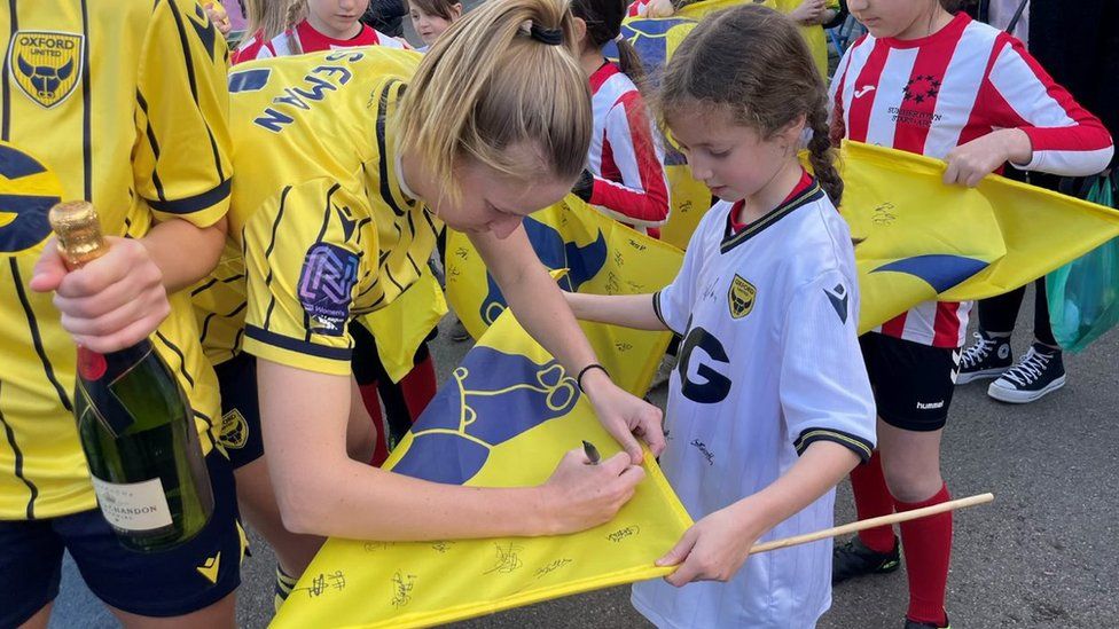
For the white sleeve located at (824, 367) and the red sock located at (928, 559), which is farther from the camera?
(a) the white sleeve
(b) the red sock
b
The club badge on sleeve located at (328, 288): how long?
(a) 0.38m
(b) 0.09m
(c) 0.18m
(d) 0.78m
b
Judging by the image, how wide do you think the champagne bottle located at (135, 425) is?
(a) 0.05m
(b) 0.22m
(c) 0.10m
(d) 0.02m
c
